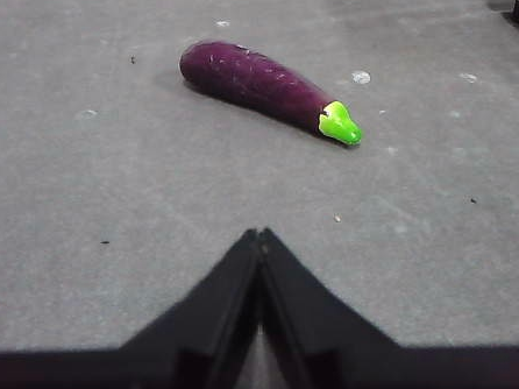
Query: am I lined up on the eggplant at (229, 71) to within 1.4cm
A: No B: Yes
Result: A
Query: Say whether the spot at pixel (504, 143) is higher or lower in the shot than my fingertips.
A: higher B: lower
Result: A
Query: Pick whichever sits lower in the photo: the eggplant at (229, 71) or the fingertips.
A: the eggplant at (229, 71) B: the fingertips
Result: B
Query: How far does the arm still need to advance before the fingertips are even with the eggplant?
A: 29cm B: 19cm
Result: A
